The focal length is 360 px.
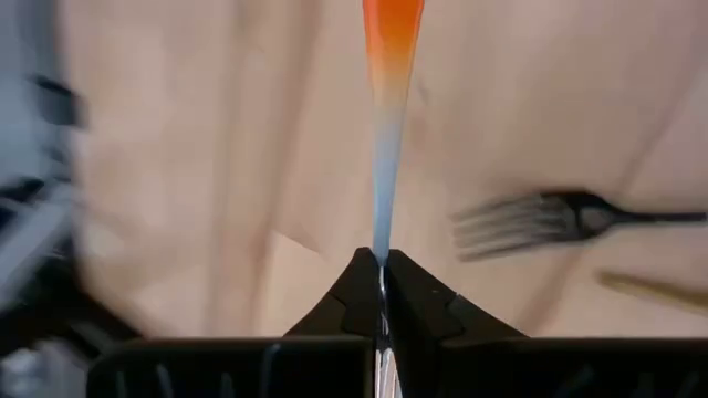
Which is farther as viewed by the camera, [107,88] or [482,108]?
[107,88]

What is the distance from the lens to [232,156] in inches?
7.81

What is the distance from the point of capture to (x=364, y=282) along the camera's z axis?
0.08 m

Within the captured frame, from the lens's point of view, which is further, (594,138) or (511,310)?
(511,310)

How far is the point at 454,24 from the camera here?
0.13 meters

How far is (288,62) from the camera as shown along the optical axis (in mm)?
166

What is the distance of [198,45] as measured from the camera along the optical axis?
0.612ft

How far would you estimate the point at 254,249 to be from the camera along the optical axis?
21.2 cm

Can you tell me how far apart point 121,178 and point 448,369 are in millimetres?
267

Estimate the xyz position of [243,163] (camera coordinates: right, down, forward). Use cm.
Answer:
(-5.9, -2.1, 19.6)

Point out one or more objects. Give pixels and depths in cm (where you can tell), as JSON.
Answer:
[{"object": "orange-handled utensil", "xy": [389, 66]}, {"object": "dark fork", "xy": [531, 222], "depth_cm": 13.8}]

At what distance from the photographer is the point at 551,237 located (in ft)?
0.45

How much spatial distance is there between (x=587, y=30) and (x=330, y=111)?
0.10 metres

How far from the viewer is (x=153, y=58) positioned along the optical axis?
0.20 m

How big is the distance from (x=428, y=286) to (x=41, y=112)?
31.6 centimetres

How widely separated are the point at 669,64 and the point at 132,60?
254 mm

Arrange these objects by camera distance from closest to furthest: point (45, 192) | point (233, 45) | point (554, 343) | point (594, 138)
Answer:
point (554, 343)
point (594, 138)
point (233, 45)
point (45, 192)

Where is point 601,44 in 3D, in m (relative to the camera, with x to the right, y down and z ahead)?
(0.080, -0.050, 0.114)
